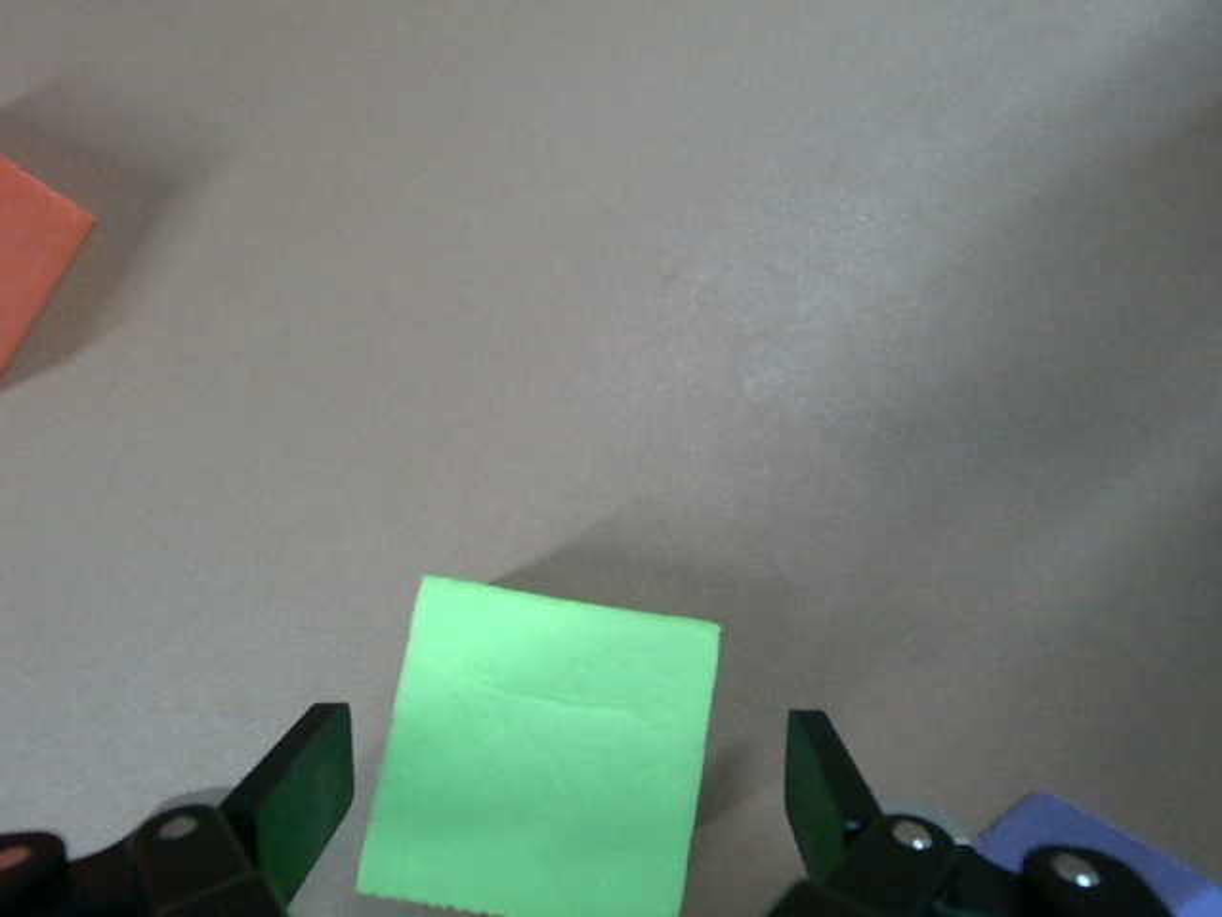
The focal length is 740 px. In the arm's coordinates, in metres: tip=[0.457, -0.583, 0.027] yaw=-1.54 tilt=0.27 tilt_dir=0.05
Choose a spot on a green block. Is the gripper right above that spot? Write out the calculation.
Green block: at (543, 755)
Spot straight below the gripper: (570, 747)
Error right in the picture: about -0.003 m
Error up in the picture: about 0.003 m
Picture right, in the arm's axes = (cos(yaw), sin(yaw)) = (cos(-1.54), sin(-1.54)) = (0.031, -1.000)
Picture up, in the arm's axes = (-sin(yaw), cos(yaw)) = (1.000, 0.031)
Move = error right * picture right + error up * picture up = -0.003 * (0.031, -1.000) + 0.003 * (1.000, 0.031) = (0.003, 0.003) m
New position = tip + move = (0.457, -0.583) + (0.003, 0.003) = (0.460, -0.580) m
Distance to move = sqrt(0.003^2 + 0.003^2) = 0.004 m
Lined up (within 0.02 m)? 0.004 < 0.02, so yes
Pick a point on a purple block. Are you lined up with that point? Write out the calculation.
Purple block: at (1043, 822)
Spot straight below the gripper: (570, 747)
Error right in the picture: about 0.115 m
Error up in the picture: about -0.025 m
Picture right, in the arm's axes = (cos(yaw), sin(yaw)) = (cos(-1.54), sin(-1.54)) = (0.031, -1.000)
Picture up, in the arm's axes = (-sin(yaw), cos(yaw)) = (1.000, 0.031)
Move = error right * picture right + error up * picture up = 0.115 * (0.031, -1.000) + (-0.025) * (1.000, 0.031) = (-0.021, -0.116) m
New position = tip + move = (0.457, -0.583) + (-0.021, -0.116) = (0.436, -0.699) m
Distance to move = sqrt((-0.021)^2 + (-0.116)^2) = 0.118 m
Lined up (within 0.02 m)? 0.118 >= 0.02, so no
